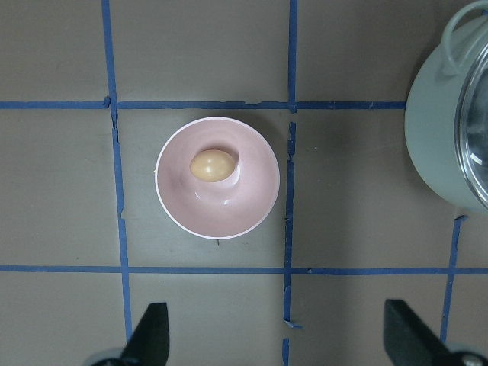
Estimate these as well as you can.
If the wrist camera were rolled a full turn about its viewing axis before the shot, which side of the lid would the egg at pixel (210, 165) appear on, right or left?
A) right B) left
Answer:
B) left
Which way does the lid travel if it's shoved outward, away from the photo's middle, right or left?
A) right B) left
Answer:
A) right
